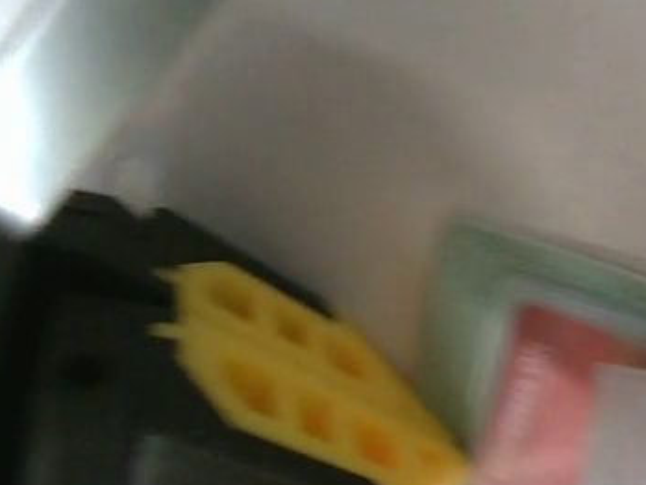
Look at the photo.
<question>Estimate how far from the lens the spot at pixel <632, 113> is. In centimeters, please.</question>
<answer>Around 10.6cm.</answer>
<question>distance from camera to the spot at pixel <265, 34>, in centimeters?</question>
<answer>Around 13.6cm.</answer>
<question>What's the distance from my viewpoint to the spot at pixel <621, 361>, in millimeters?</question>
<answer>Around 113mm.</answer>
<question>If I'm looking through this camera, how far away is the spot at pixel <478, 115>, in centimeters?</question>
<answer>Around 11.8cm.</answer>
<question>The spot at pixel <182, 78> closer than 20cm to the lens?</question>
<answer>Yes.</answer>
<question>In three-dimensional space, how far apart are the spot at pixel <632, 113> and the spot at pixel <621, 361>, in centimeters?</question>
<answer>Around 3.9cm.</answer>
